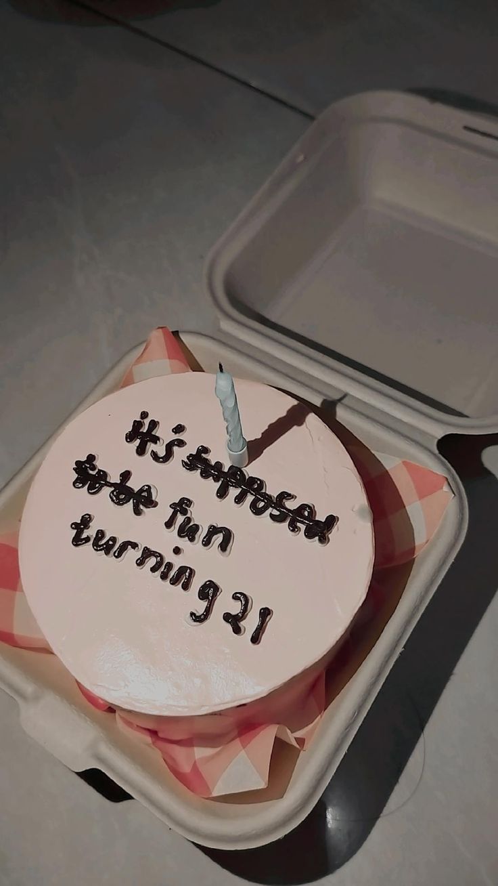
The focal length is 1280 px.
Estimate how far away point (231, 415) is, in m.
0.348
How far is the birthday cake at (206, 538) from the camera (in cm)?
36.4
